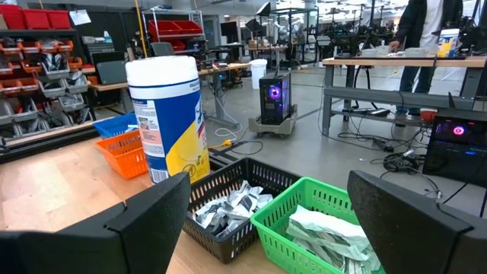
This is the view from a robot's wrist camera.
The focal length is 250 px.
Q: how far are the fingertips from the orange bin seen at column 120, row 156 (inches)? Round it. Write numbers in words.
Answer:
Sixteen inches.
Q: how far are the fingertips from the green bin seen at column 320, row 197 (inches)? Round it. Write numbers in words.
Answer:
Nine inches.
